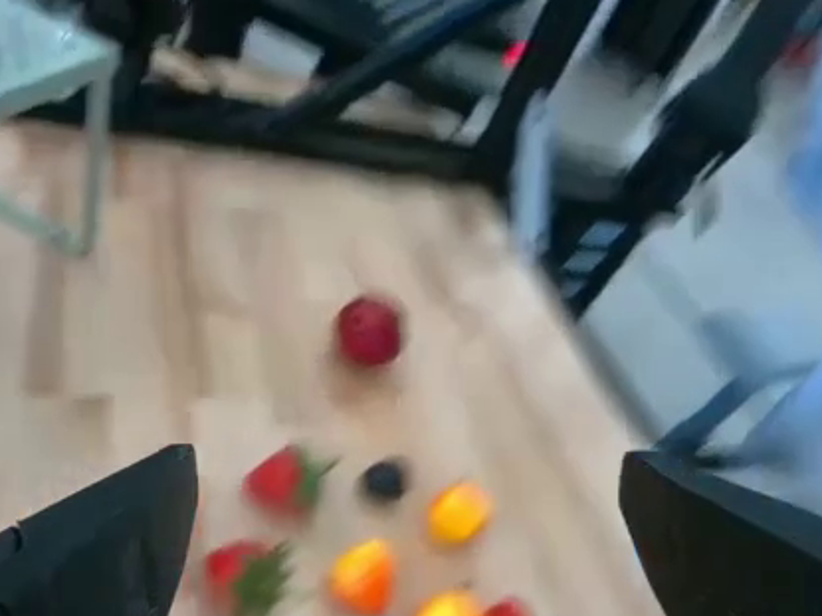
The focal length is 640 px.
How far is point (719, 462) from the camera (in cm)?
87.8
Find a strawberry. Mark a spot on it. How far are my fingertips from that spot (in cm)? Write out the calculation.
Where the fingertips would meet: pixel (413, 474), depth ≈ 11.0 cm
Strawberry: pixel (244, 565), depth ≈ 27.6 cm
Ahead = object depth − fingertip depth = 27.6 − 11.0 = 16.6 cm
Right of the fingertips ≈ -5.7 cm
Down from the fingertips ≈ 6.8 cm
Distance = √(ahead² + right² + down²) = √(16.6² + (-5.7)² + 6.8²) = 18.8 cm
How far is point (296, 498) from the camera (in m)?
0.318
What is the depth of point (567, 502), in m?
0.402
